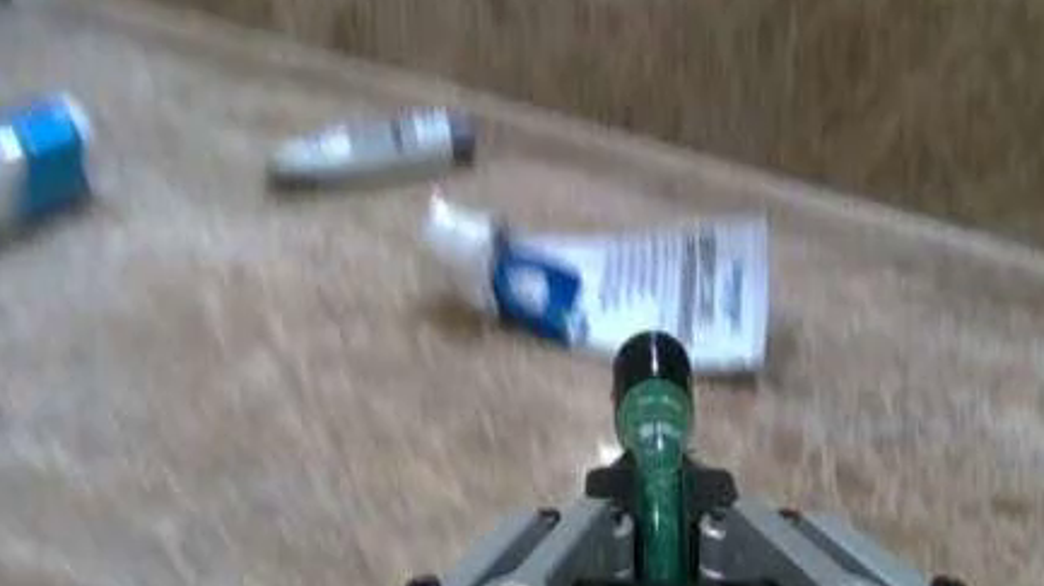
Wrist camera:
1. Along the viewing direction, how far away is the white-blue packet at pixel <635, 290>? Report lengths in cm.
approximately 34.3 cm
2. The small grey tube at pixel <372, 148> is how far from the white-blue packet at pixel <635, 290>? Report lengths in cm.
approximately 17.5 cm
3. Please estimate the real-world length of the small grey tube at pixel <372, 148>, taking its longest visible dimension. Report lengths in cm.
approximately 11.2 cm
